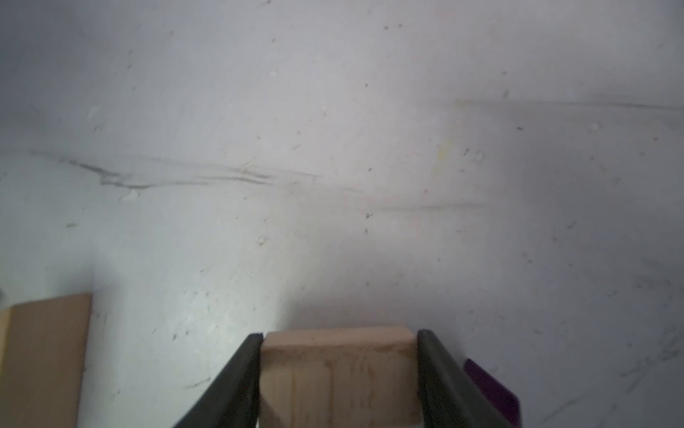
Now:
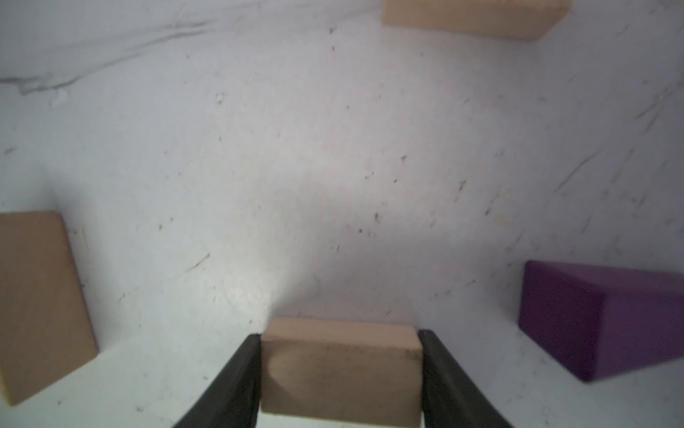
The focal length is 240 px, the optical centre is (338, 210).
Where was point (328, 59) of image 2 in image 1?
[360, 238]
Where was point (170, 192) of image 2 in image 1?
[193, 308]
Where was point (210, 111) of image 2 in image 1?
[250, 249]
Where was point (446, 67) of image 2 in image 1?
[459, 275]
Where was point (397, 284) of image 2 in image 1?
out of view
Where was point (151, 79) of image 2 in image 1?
[210, 207]
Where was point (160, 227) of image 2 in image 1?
[174, 336]
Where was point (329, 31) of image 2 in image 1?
[366, 216]
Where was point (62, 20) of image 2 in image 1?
[156, 139]
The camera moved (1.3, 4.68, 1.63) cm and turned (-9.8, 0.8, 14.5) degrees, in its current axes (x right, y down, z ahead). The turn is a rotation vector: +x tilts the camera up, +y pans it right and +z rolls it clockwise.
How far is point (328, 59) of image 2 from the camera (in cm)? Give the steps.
Same point in image 1: (360, 238)
Lens distortion: small, but non-square pixels can throw off triangulation
Depth by eye ≈ 9.7 cm
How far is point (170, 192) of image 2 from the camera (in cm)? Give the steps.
Same point in image 1: (193, 308)
Lens distortion: small
Corrected for the turn = (193, 308) rotated by (9.8, -0.8, -14.5) degrees = (220, 295)
Shift in y = 295 - 192 = 103 px
Pixels from centre = 295 - 210 = 85 px
Depth = (focal length · move down - pixels from centre · move ahead) / shift = (240 · 4.68 - 85 · 1.63) / 103 = (1123.2 - 138.55) / 103 = 984.65 / 103 = 9.6 cm
